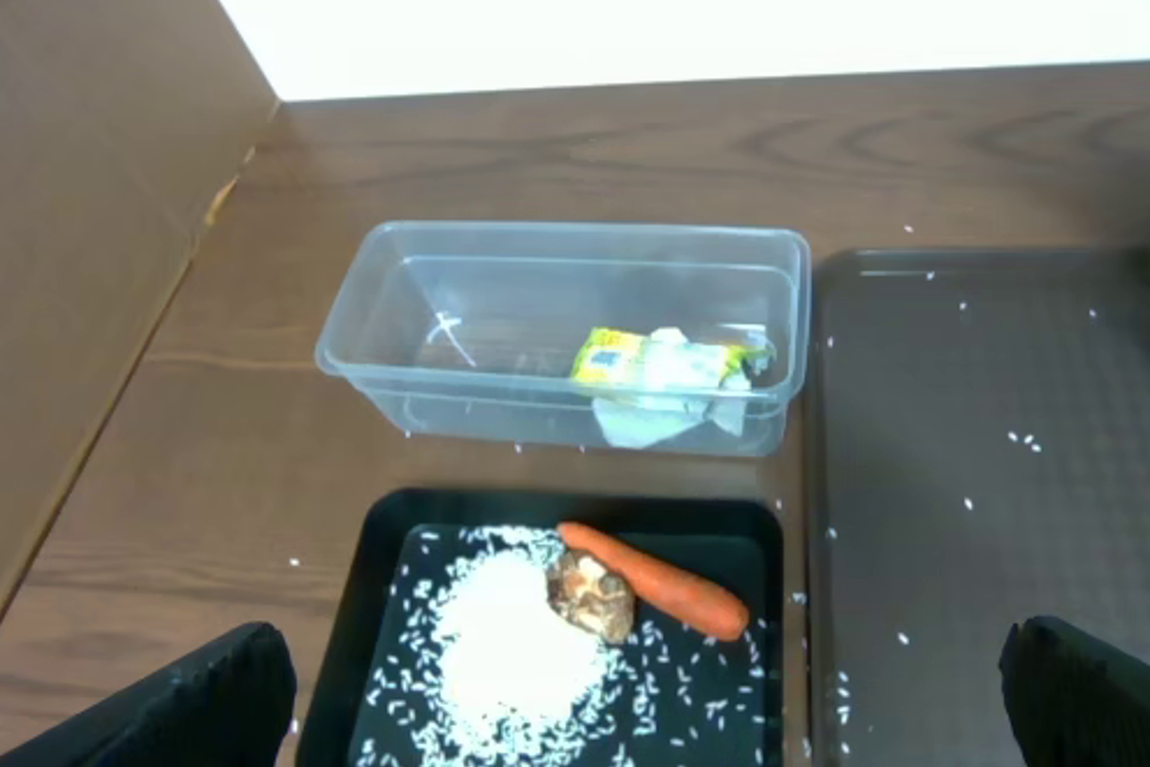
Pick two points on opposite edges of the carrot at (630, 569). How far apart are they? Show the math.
Actual size ~ 13.0 cm
Edges: (562, 535), (744, 626)
Size in pixels = sqrt((744 - 562)**2 + (626 - 535)**2) = 203 px
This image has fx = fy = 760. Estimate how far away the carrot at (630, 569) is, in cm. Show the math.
Distance = focal length * actual size / size in pixels = 760 * 13.0 / 203 = 48.7 cm
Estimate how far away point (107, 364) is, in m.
0.625
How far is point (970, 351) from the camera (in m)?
0.545
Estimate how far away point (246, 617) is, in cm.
50.8
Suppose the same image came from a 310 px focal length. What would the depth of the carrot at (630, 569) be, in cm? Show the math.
Distance = focal length * actual size / size in pixels = 310 * 13.0 / 203 = 19.9 cm
